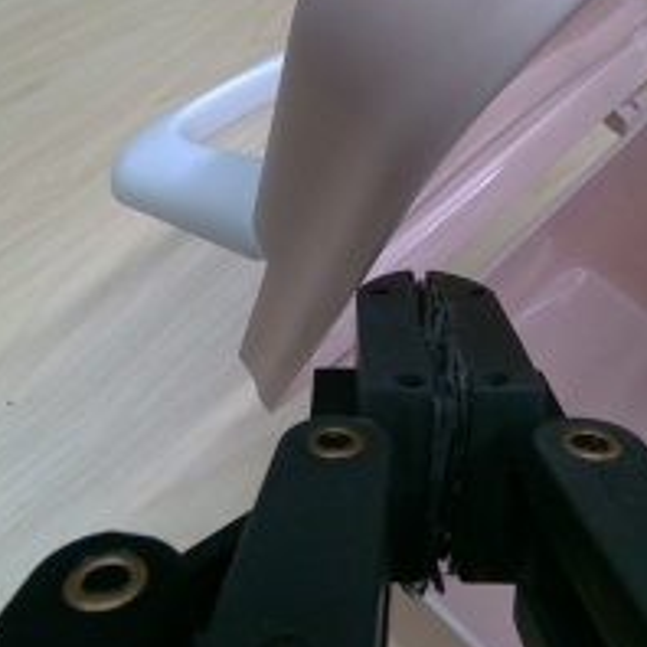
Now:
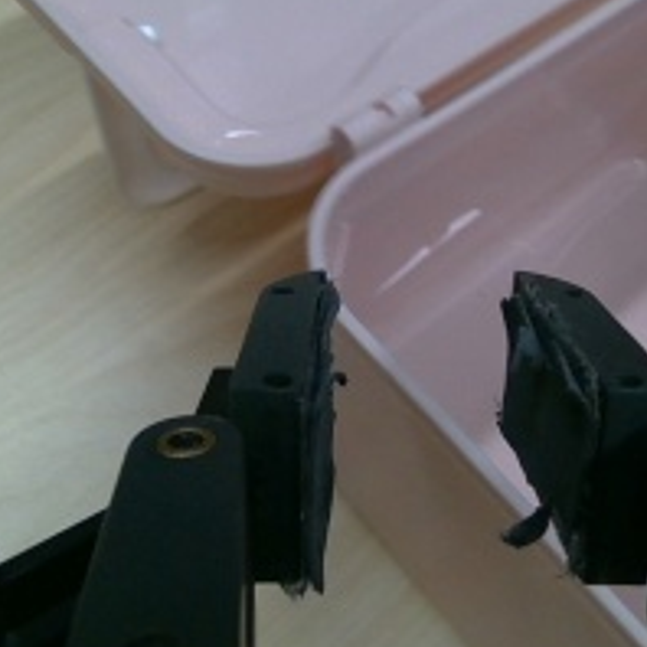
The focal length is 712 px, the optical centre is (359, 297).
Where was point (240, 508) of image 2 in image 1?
on the gripper
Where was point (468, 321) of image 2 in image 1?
hidden
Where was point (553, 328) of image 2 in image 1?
on the gripper
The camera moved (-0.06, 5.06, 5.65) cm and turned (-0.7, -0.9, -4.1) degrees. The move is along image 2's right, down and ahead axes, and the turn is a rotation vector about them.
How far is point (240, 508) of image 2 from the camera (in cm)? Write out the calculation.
Same point in image 1: it moves with the camera, so can't triangulate
Depth by eye: about 6.1 cm
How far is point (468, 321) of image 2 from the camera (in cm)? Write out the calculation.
Same point in image 1: hidden, so can't triangulate
Depth by eye: about 27.5 cm
